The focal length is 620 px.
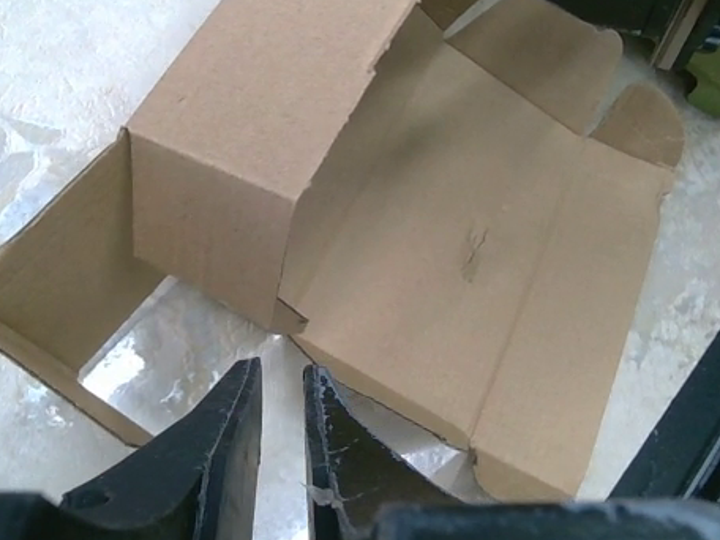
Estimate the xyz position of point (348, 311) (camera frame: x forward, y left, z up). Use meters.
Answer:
(0.258, 0.005, -0.017)

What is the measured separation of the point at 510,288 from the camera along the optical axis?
29.1 cm

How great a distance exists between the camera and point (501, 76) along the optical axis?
324 millimetres

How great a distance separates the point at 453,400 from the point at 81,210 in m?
0.172

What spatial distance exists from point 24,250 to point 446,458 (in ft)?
0.595

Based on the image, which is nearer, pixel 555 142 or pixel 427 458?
pixel 427 458

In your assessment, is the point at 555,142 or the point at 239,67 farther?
the point at 555,142

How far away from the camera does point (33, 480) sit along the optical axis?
20.1 centimetres

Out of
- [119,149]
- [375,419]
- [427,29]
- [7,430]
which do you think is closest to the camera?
[119,149]

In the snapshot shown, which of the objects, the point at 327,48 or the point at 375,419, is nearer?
the point at 327,48

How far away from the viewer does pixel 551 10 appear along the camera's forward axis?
31.1cm

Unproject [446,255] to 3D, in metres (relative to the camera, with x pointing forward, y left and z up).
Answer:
(0.284, -0.039, 0.007)

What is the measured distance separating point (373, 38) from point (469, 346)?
15.3 cm

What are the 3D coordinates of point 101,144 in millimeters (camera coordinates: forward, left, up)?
(248, 107, 52)

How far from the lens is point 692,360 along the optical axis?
31.5 cm

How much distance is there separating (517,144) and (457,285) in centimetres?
8.7

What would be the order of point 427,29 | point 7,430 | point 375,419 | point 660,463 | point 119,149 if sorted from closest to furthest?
point 119,149, point 7,430, point 375,419, point 660,463, point 427,29

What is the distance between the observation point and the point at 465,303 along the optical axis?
11.01 inches

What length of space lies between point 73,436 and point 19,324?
7.4 centimetres

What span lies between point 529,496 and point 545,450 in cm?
2.2

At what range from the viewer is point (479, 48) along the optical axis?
0.319 m

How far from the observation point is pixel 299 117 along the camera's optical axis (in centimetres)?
15.1

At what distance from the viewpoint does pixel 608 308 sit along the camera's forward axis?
0.998 feet
